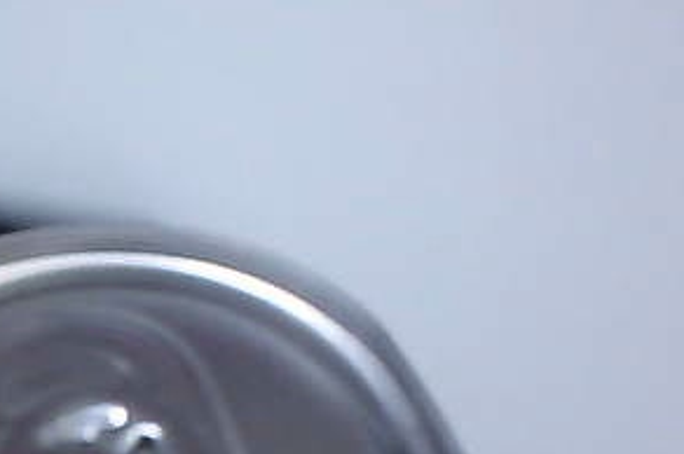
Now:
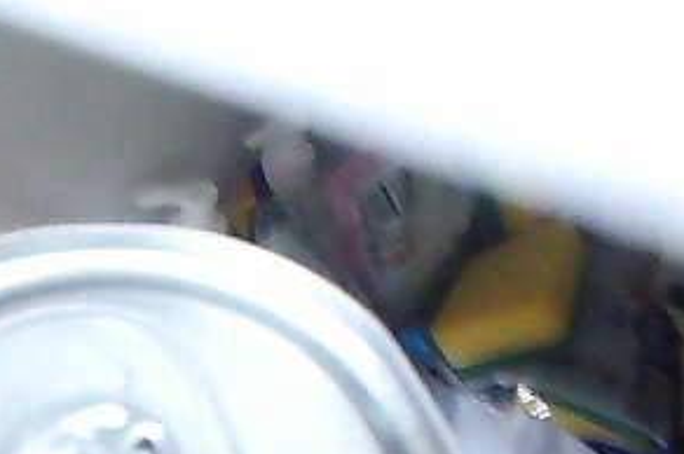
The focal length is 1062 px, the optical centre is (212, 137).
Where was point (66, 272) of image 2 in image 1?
moved
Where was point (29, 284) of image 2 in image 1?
moved
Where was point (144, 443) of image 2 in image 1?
moved
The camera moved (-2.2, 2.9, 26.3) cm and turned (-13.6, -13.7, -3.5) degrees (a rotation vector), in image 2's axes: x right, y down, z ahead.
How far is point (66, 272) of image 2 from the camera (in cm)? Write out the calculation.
Match in image 1: it moved, so can't triangulate
Depth ~ 9.2 cm
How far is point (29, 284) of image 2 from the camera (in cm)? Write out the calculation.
Match in image 1: it moved, so can't triangulate
Depth ~ 9.2 cm
